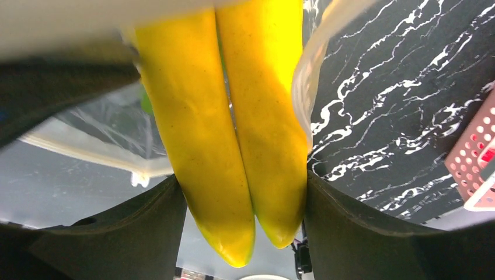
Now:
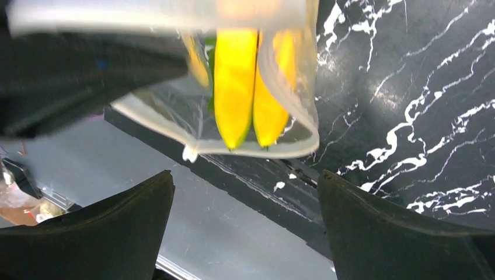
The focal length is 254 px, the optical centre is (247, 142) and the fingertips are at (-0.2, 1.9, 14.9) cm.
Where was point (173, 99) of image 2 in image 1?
[108, 111]
